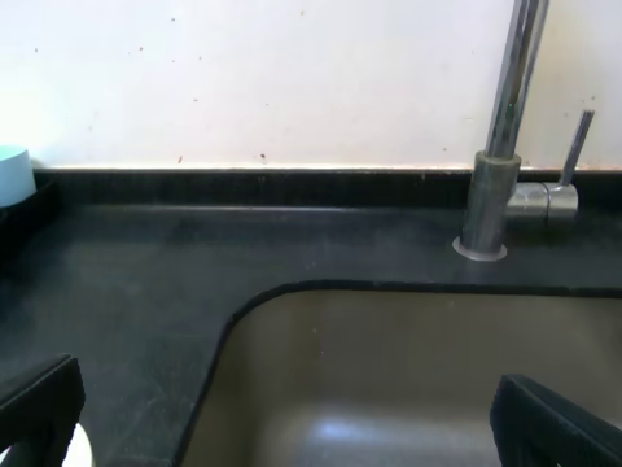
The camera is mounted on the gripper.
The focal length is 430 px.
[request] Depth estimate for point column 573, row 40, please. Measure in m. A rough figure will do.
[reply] About 0.42 m
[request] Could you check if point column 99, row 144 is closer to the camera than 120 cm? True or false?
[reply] True
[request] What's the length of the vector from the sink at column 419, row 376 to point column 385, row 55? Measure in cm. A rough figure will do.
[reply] About 32 cm
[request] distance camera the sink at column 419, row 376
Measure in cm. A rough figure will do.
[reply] About 40 cm
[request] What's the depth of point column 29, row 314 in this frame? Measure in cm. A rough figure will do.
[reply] About 34 cm
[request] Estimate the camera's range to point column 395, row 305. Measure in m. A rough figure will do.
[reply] About 0.38 m
